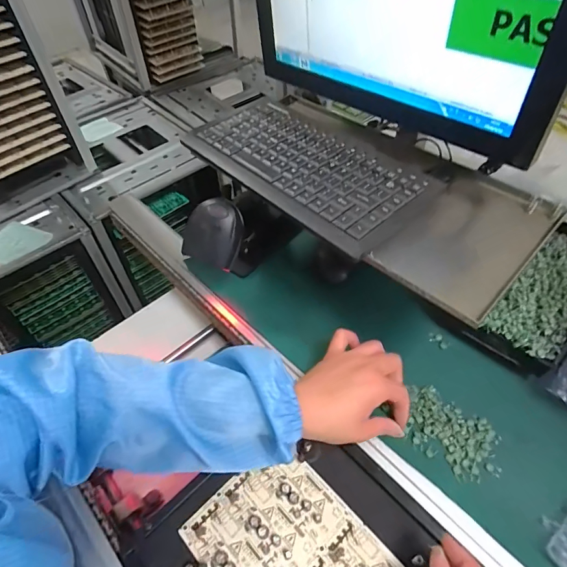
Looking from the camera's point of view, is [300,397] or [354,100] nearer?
[300,397]

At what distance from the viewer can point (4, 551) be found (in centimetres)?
23.8

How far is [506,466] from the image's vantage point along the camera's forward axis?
41.4 cm

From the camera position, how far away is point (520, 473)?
40.9cm

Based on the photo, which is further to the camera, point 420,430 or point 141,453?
point 420,430

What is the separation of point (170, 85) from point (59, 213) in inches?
20.10

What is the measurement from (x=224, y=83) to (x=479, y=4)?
917 mm

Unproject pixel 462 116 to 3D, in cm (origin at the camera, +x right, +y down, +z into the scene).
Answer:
(17.2, -16.1, 37.6)

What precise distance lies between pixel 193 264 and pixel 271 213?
0.143 meters

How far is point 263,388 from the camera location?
0.352 meters

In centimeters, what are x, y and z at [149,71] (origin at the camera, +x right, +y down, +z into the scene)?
(-34.3, -54.2, 99.8)

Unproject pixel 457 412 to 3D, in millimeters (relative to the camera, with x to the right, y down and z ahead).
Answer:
(198, 147, 445)

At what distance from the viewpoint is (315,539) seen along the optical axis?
378 mm

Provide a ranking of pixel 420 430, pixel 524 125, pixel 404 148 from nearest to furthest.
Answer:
1. pixel 524 125
2. pixel 420 430
3. pixel 404 148

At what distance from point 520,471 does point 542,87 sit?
14.56 inches

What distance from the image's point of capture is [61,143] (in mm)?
727

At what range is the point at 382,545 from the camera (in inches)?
14.77

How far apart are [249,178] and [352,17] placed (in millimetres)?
195

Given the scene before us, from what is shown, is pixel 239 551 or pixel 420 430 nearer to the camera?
pixel 239 551

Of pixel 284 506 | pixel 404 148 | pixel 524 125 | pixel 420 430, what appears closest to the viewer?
pixel 524 125

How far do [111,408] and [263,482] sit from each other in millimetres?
183

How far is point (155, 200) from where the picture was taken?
2.648 ft

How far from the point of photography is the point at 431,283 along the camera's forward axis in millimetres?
362
